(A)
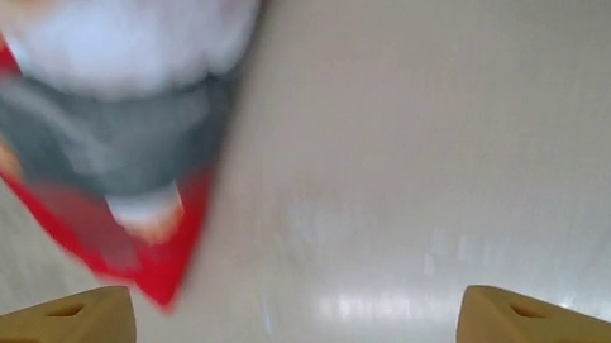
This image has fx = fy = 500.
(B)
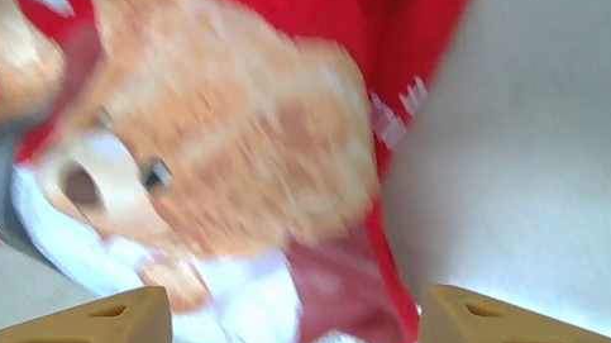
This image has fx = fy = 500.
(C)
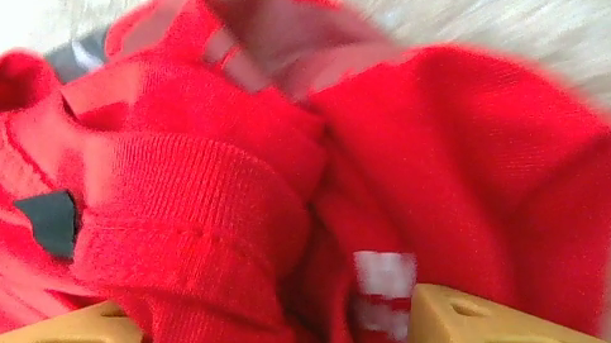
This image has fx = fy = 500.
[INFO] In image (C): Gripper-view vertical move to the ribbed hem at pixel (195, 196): up
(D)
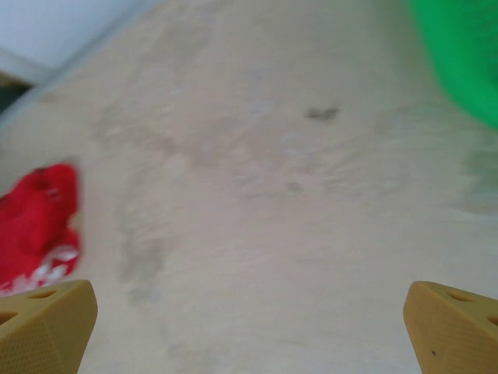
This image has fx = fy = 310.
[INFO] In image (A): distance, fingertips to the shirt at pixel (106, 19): 14 cm
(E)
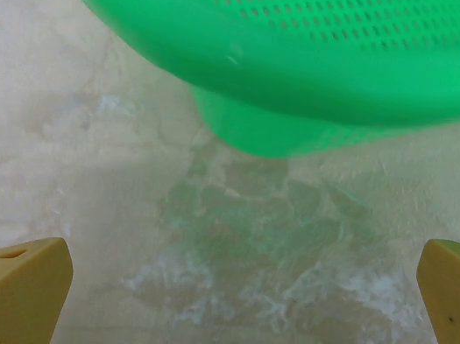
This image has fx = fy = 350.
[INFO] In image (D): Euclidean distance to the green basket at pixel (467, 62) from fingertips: 15 cm
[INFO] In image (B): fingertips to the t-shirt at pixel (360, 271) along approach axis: 4 cm
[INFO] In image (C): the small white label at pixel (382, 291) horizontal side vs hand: right
